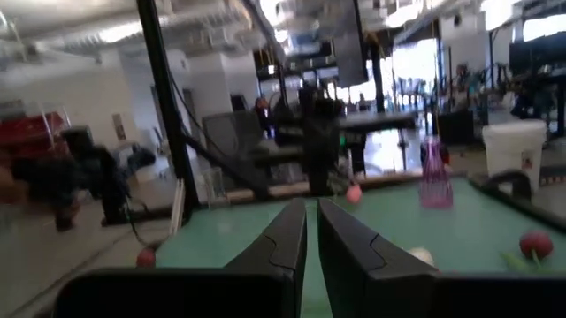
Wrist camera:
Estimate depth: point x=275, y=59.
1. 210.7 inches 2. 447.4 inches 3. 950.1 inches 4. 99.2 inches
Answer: 1.
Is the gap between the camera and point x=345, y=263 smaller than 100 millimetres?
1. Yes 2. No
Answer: 1.
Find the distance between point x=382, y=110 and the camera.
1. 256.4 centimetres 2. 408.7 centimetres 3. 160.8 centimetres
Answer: 3.
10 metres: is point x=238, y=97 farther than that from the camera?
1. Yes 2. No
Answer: 2.
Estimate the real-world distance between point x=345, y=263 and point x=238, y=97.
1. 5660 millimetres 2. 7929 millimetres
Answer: 1.
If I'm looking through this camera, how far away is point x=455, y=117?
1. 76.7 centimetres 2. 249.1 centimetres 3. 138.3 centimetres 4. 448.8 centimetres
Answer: 4.
